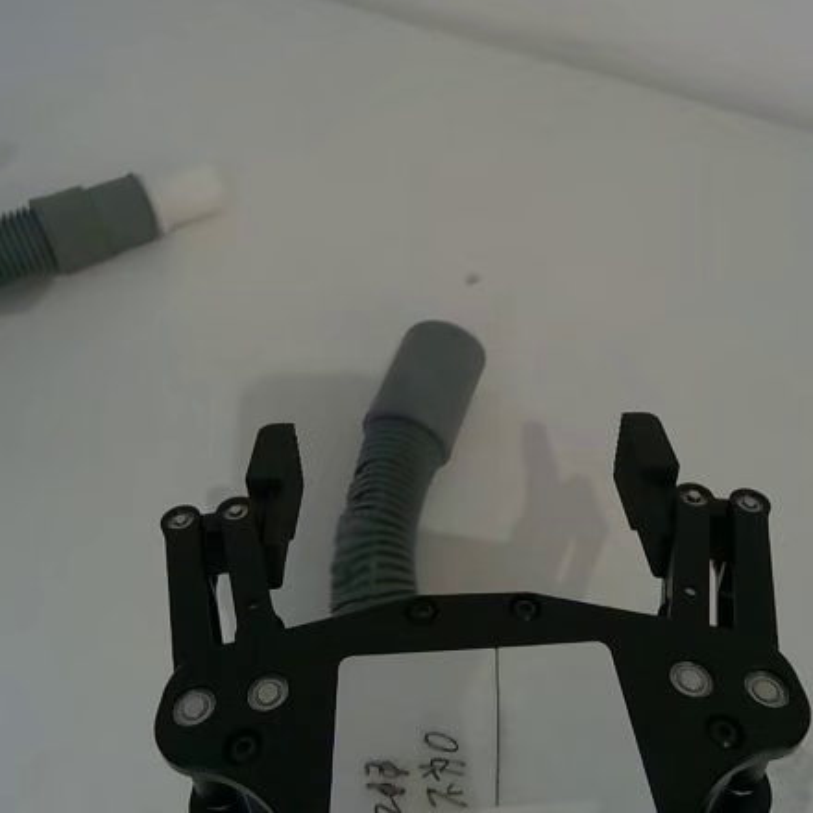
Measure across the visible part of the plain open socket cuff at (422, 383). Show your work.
True size ~ 2.6 cm
Edges: (389, 368), (468, 404)
Apparent size = sqrt((468 - 389)**2 + (404 - 368)**2) = 87 px
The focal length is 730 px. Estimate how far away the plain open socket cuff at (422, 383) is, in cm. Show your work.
Distance from the camera = focal length * true size / apparent size = 730 * 2.6 / 87 = 21.8 cm
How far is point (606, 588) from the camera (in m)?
0.20
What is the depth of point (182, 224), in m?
0.27
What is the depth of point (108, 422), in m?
0.22
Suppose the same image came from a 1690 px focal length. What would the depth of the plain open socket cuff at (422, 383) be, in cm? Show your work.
Distance from the camera = focal length * true size / apparent size = 1690 * 2.6 / 87 = 50.5 cm
